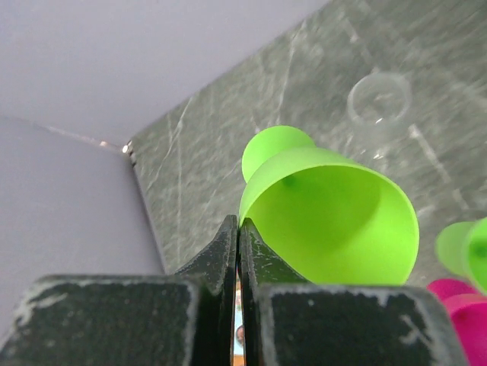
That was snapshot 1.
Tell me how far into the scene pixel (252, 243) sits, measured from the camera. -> I'd say 10.4 cm.
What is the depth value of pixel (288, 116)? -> It's about 53.3 cm away.
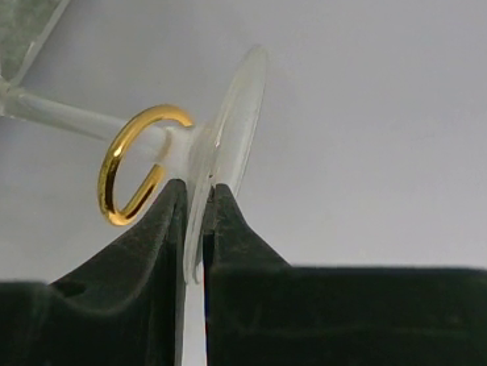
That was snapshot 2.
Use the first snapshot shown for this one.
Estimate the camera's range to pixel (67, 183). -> 52.9 cm or so.
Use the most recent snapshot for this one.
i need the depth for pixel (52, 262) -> I'd estimate 43.8 cm.
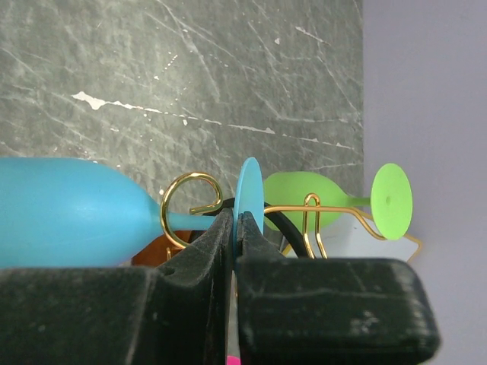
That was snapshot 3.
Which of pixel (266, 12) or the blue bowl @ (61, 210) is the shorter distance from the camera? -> Going with the blue bowl @ (61, 210).
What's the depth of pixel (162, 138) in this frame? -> Pixel (162, 138) sits about 43.6 cm away.
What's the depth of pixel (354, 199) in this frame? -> About 33.9 cm.
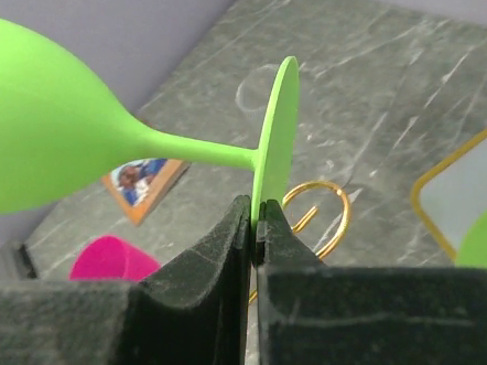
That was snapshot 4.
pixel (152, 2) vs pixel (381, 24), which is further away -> That would be pixel (152, 2).
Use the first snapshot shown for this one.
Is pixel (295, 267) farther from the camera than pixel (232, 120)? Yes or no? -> No.
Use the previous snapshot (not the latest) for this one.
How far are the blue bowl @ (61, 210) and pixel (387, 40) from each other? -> About 74.9 cm apart.
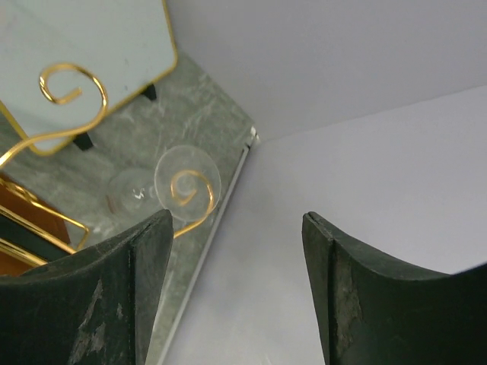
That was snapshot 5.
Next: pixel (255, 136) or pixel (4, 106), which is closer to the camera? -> The closer one is pixel (4, 106).
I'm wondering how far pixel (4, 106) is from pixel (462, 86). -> Somewhere around 62.1 cm.
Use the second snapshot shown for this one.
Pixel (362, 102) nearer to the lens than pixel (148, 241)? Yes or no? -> No.
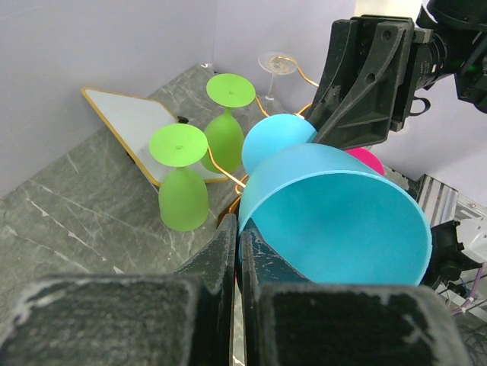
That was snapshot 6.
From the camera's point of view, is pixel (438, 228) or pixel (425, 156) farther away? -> Pixel (425, 156) is deeper.
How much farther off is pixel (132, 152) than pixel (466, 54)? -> Just about 24.7 cm.
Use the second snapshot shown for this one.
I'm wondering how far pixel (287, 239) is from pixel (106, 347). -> About 36.2 cm, straight-line.
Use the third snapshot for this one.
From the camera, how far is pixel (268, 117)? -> It's roughly 55.0 cm from the lens.
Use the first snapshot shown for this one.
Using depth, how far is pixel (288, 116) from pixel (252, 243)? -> Just about 45.9 cm.
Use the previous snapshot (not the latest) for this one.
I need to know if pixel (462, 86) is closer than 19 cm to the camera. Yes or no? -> No.
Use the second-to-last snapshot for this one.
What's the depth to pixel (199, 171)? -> About 28.6 cm.
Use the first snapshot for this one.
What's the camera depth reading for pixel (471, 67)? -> I'd say 42.8 cm.
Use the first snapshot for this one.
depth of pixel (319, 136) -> I'd estimate 50.6 cm.
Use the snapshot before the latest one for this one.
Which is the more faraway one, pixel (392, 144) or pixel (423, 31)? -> pixel (392, 144)
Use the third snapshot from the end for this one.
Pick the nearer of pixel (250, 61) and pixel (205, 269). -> Pixel (205, 269) is nearer the lens.
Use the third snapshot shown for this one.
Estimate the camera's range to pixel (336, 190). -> Around 35.9 cm.
